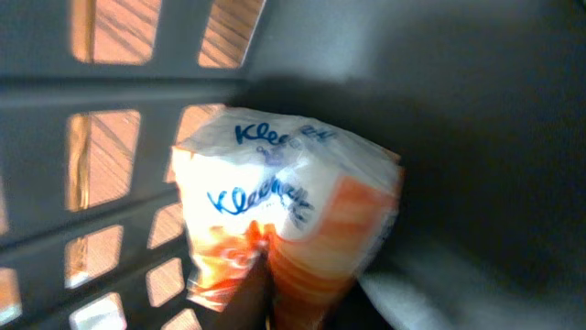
[request] Depth to pixel <242, 95>, please. (Unit: centimeters)
[reply] 8.5 centimeters
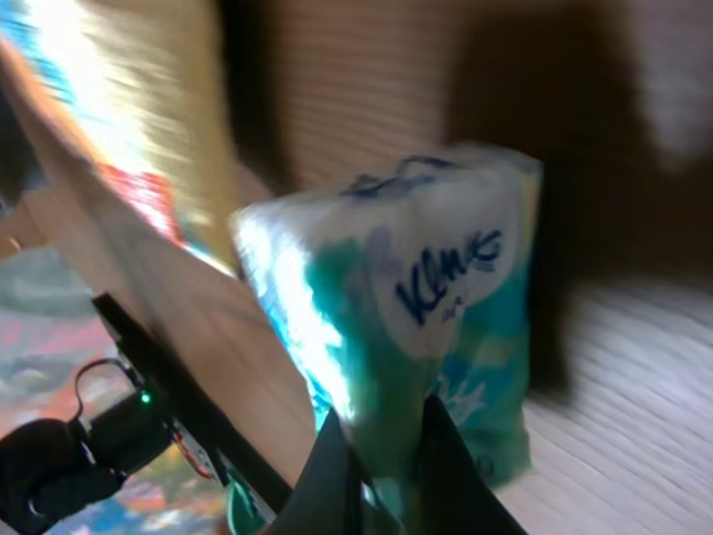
[request] Depth to pixel <599, 443>, please. (Unit: centimeters)
[reply] 10.5 centimeters
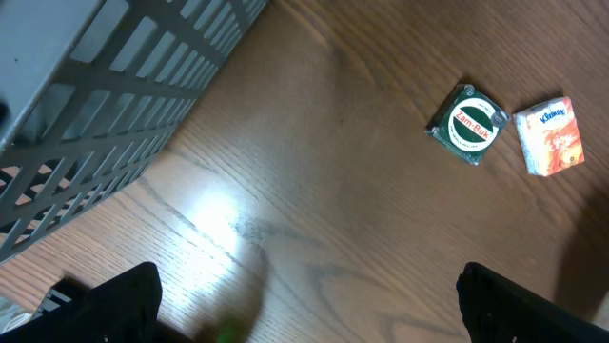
[request] Depth to pixel <122, 183>, please. (Unit: centimeters)
[reply] 28.5 centimeters
